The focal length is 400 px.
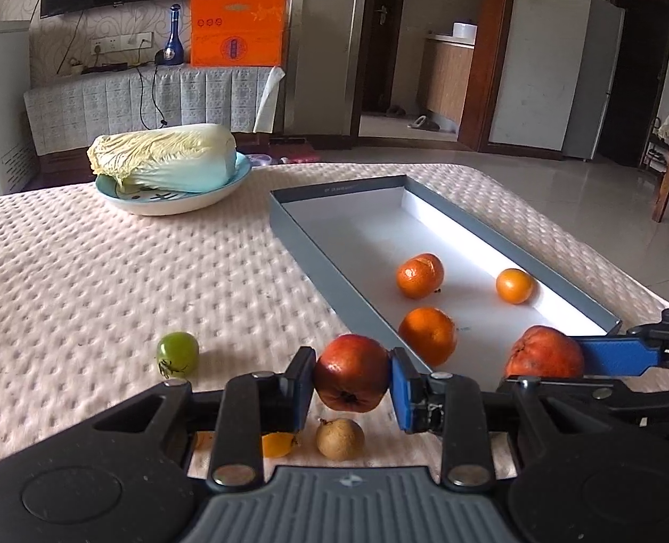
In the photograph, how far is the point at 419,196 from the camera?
44.7cm

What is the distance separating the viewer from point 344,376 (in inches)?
5.46

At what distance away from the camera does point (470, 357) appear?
0.273 m

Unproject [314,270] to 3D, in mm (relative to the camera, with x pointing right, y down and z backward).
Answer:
(-16, -1, -326)

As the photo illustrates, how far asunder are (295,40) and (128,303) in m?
1.999

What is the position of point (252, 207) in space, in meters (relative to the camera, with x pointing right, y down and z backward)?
(-0.096, -0.075, -0.457)

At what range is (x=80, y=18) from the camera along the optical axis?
143.7cm

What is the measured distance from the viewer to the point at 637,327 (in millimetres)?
142

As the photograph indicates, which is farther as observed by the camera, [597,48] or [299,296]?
[597,48]

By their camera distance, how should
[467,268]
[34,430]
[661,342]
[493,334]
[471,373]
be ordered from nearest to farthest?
[661,342] → [34,430] → [471,373] → [493,334] → [467,268]

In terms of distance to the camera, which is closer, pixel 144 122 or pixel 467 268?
pixel 467 268

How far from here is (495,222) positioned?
18.83 inches

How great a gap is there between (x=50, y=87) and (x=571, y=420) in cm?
199.7

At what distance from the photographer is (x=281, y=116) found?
6.785ft

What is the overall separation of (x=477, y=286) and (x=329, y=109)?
79.52 inches

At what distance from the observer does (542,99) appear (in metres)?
2.466

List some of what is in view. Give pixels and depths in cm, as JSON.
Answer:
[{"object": "red apple", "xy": [352, 379], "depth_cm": 13.8}, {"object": "cabbage", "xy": [167, 156], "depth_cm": 42.2}, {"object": "brown fruit", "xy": [339, 438], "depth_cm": 19.2}, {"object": "table", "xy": [60, 276], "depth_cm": 31.4}, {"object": "green fruit", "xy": [176, 352], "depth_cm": 23.3}, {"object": "plate", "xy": [173, 202], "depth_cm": 38.9}]

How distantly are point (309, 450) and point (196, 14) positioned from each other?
1728 millimetres
